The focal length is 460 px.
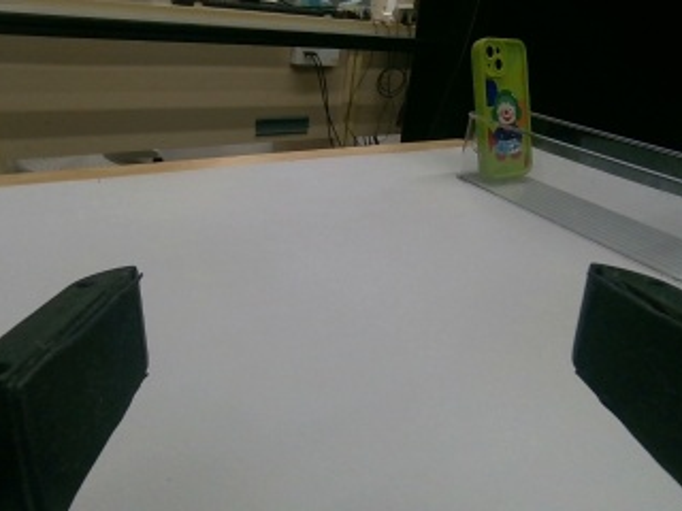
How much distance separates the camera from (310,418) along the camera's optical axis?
0.207 meters

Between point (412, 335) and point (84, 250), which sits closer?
point (412, 335)

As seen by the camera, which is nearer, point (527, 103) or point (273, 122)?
point (527, 103)

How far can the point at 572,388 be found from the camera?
24.7cm

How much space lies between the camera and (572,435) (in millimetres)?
219

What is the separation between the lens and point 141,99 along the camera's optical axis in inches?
53.70

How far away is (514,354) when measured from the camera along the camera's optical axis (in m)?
0.266

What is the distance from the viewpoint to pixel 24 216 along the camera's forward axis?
0.341 meters

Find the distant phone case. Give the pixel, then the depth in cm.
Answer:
(501, 105), 52.4 cm

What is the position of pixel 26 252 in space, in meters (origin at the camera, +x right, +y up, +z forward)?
(-0.213, 0.002, 0.298)

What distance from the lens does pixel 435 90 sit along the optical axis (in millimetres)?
1532

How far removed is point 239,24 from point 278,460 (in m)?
1.443

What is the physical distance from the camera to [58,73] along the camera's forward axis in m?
1.216

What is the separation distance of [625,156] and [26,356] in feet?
1.665

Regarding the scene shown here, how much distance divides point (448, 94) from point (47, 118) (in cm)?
120.6

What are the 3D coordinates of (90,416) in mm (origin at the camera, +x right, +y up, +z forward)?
(-39, -25, 69)

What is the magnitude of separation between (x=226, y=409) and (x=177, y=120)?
56.39 inches

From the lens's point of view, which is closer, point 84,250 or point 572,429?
point 572,429
